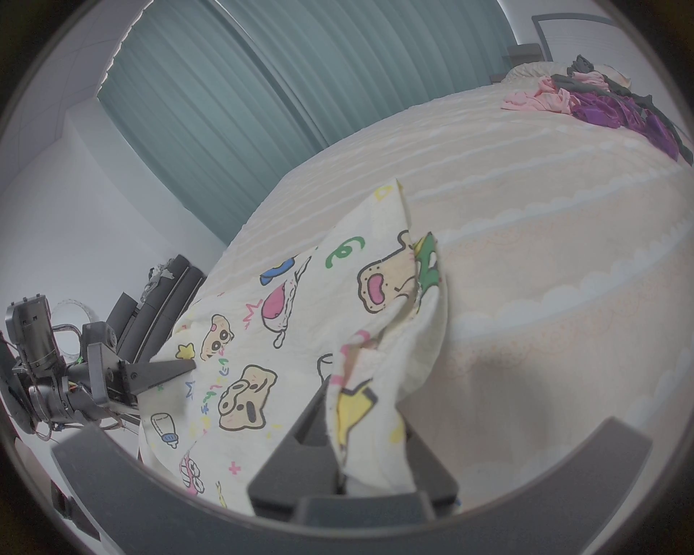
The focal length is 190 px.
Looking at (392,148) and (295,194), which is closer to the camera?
(392,148)

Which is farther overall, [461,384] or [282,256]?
[282,256]

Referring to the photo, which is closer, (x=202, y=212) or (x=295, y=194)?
(x=295, y=194)

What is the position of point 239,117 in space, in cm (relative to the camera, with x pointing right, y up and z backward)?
(-83.3, 124.9, -105.0)

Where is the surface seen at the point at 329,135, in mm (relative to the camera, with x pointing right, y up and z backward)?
(-126, 1047, -1174)

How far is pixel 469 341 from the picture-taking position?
85mm

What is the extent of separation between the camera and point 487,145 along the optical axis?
190 millimetres

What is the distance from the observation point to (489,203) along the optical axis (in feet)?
0.437

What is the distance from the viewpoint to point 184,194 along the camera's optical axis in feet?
4.893

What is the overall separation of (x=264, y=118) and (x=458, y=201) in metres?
1.642

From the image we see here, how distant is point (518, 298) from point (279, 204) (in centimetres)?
59.2

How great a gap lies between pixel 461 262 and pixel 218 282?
472 mm

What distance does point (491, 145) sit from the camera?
0.185 meters

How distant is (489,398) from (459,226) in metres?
0.126

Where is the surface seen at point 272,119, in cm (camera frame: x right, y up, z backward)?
(-56.2, 119.5, -109.5)

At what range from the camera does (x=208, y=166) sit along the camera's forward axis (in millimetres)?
1332

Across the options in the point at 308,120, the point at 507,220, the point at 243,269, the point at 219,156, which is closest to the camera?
the point at 507,220

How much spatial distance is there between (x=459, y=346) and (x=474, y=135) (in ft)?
1.112

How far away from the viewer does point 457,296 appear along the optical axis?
0.105m

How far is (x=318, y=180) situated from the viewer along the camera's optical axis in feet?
1.544

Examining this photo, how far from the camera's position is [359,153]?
1.531 ft

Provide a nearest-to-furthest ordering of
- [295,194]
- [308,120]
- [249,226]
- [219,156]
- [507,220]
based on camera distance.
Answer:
[507,220] → [295,194] → [249,226] → [308,120] → [219,156]

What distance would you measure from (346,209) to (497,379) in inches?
10.08
